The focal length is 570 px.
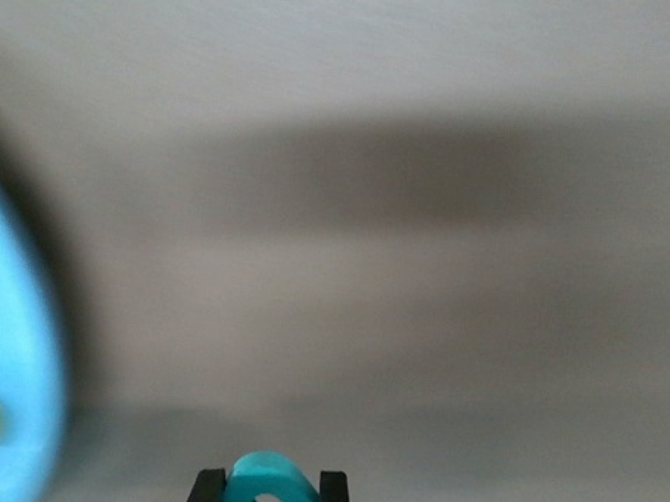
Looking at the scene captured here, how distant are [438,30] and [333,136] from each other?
36 mm

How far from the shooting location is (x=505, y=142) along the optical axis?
0.492 feet

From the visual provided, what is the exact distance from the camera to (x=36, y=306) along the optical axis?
0.158m

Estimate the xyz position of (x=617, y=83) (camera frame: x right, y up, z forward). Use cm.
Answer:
(6.8, 4.0, 14.3)

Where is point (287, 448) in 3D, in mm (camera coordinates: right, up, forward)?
(-16, -65, 185)

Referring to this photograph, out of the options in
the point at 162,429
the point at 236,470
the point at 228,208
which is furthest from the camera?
the point at 162,429

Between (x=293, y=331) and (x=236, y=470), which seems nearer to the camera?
(x=236, y=470)

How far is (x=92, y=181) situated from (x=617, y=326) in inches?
6.11

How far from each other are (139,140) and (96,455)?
114mm

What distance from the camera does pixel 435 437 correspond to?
0.582 ft

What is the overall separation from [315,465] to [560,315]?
0.298 ft

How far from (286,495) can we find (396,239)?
0.244 feet

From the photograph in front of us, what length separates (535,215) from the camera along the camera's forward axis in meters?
0.154

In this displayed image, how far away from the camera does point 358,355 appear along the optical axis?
172 millimetres

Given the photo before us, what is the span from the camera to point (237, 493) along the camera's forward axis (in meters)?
0.141

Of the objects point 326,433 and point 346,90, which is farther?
point 326,433

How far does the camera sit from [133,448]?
0.192 metres

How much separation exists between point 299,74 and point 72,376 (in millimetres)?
124

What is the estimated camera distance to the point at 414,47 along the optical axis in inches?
5.74

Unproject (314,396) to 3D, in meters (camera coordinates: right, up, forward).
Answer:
(-0.007, -0.046, 0.178)

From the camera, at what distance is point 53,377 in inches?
6.57

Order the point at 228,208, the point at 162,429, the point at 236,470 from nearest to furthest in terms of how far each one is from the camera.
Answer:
the point at 236,470
the point at 228,208
the point at 162,429
